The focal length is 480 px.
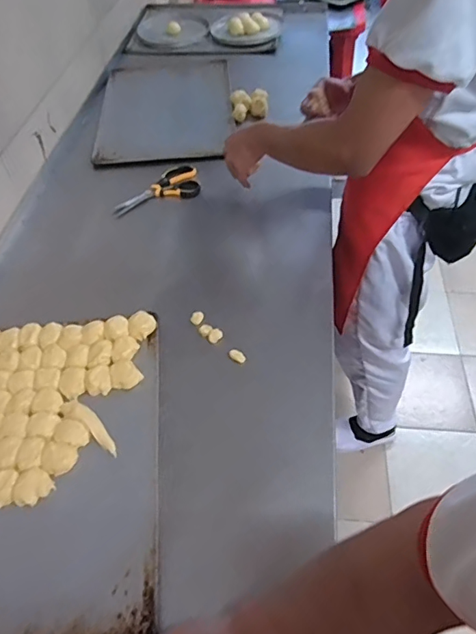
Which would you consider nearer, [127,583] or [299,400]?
[127,583]

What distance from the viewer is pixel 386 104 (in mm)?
596

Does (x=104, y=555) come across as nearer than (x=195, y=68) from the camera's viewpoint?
Yes

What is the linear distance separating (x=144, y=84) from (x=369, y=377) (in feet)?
3.14

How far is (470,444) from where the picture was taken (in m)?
1.52

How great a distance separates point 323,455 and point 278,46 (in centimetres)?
131.7

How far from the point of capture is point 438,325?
1.81m

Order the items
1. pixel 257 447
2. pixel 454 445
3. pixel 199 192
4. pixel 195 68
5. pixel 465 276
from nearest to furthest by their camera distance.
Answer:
pixel 257 447, pixel 199 192, pixel 195 68, pixel 454 445, pixel 465 276

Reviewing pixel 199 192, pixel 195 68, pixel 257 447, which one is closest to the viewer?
pixel 257 447

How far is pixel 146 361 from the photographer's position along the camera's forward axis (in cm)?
72.0

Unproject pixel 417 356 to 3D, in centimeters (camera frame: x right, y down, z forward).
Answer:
(64.2, 14.3, 170.5)

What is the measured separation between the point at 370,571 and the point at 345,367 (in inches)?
34.29

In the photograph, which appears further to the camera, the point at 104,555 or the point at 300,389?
the point at 300,389

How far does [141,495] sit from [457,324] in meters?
1.57

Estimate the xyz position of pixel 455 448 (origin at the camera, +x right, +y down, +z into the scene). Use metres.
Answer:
(0.686, 0.415, 1.502)

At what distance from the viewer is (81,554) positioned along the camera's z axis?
56.2 centimetres

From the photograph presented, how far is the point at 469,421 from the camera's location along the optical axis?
1571 millimetres

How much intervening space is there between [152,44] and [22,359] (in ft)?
4.00

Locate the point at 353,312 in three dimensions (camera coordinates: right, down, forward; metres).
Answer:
(0.245, -0.009, 1.015)

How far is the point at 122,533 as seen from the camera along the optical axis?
0.57 meters

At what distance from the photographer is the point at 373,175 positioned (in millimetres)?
799

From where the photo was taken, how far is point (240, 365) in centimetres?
71.3

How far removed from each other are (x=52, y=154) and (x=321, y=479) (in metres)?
0.91
